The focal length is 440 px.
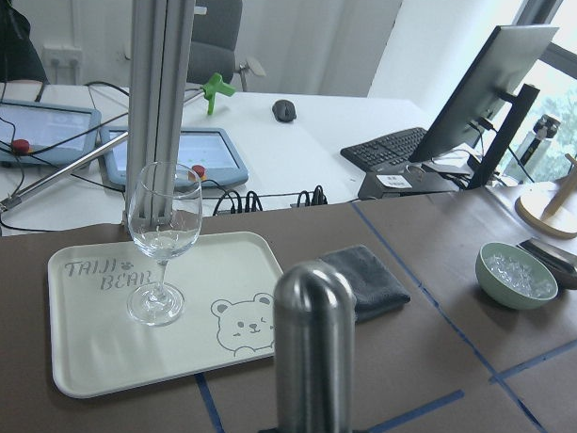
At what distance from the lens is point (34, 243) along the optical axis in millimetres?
589

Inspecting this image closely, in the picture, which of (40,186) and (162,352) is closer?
(162,352)

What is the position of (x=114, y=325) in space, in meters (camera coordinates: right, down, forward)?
(-0.208, 0.130, 0.520)

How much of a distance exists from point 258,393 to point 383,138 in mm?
1040

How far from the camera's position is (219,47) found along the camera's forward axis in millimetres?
2110

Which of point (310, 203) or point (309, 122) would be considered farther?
point (309, 122)

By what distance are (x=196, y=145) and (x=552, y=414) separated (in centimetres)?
85.5

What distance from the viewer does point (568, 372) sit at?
2.153 feet

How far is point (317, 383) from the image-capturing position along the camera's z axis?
12.2 centimetres

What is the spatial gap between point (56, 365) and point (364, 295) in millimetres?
408

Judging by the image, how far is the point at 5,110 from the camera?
962 millimetres

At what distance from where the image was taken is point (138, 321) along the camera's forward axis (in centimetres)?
53.2

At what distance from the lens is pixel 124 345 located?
0.502 meters

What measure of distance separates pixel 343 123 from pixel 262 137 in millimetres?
346

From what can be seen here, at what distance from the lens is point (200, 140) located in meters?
1.070

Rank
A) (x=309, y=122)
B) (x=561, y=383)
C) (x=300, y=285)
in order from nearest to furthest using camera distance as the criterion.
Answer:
(x=300, y=285)
(x=561, y=383)
(x=309, y=122)

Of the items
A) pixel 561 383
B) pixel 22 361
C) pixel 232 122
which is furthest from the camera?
pixel 232 122

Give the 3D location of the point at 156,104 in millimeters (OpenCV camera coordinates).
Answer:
(-162, -138, 538)

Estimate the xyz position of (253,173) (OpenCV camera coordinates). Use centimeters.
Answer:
(-8.4, -10.4, 106.1)

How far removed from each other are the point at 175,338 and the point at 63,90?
0.892 meters

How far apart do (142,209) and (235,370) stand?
0.219m

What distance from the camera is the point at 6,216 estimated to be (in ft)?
2.465

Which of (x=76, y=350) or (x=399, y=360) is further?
(x=399, y=360)
